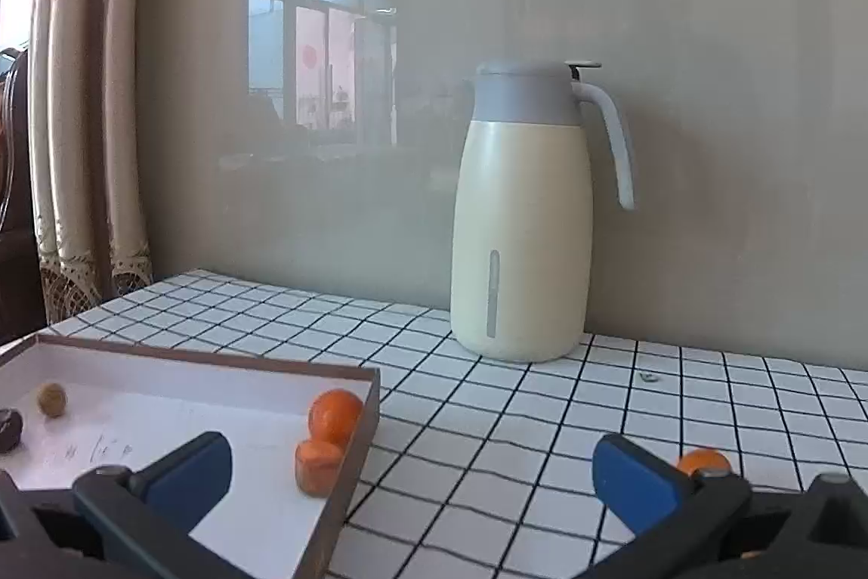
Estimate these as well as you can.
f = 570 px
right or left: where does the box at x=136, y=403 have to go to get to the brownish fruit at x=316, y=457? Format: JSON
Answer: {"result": "right"}
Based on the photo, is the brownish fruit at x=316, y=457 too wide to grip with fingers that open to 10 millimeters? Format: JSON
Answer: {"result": true}
